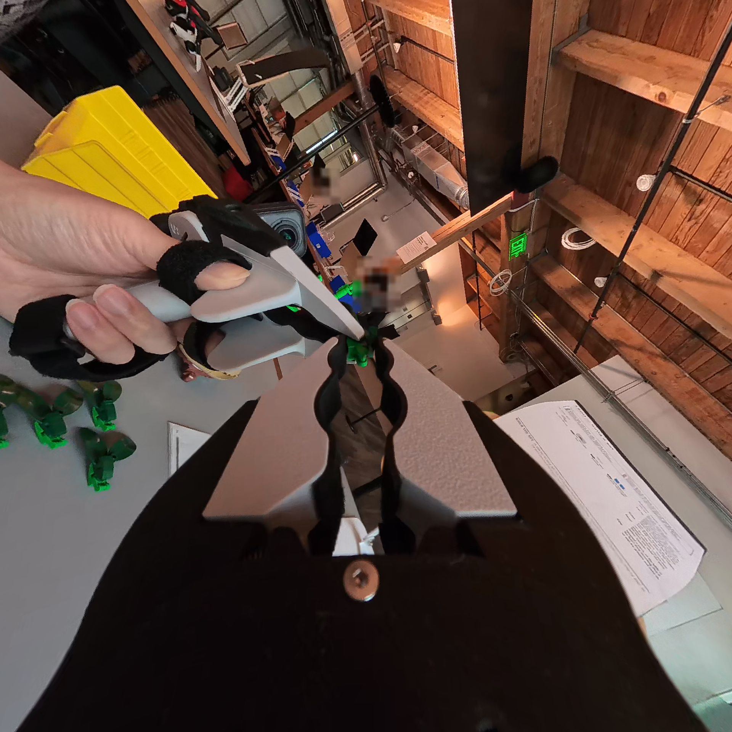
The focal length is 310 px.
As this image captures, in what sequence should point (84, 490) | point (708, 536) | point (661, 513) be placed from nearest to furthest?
point (84, 490), point (661, 513), point (708, 536)

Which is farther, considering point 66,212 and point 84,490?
point 84,490

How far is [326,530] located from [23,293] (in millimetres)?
304

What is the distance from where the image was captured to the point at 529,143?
3.06m

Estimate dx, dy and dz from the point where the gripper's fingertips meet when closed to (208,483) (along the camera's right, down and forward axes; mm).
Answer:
(-34, 40, -83)

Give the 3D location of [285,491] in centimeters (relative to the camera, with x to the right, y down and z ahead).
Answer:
(-1.8, 2.8, 6.8)

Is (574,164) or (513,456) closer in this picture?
(513,456)

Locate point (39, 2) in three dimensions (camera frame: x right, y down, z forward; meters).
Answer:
(-0.964, -1.074, 0.907)

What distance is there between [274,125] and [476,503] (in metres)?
6.26

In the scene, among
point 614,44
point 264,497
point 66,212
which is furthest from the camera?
point 614,44

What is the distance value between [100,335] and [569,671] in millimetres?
197

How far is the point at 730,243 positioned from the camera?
92.04 inches

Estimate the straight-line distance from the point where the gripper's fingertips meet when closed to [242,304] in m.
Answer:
0.06

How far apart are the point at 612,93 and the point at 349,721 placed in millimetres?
3945

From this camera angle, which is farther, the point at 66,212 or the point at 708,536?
the point at 708,536

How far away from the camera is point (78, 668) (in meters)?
0.04

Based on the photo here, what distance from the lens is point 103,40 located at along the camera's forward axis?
120.4 cm

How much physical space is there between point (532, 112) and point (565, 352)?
2.88 metres

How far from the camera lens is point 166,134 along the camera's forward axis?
305.2cm

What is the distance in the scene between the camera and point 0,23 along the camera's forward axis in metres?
0.87

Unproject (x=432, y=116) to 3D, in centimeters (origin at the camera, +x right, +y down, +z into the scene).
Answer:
(102.1, -385.1, 473.9)

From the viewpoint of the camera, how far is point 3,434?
0.19 meters

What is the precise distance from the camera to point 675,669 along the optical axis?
2.97 meters

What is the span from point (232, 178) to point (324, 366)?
4907mm

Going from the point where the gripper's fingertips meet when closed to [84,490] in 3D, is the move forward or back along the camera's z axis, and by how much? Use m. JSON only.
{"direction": "forward", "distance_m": 0.071}

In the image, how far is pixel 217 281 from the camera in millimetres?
150

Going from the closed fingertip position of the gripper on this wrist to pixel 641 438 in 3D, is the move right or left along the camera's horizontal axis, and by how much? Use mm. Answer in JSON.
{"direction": "right", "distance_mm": 3342}
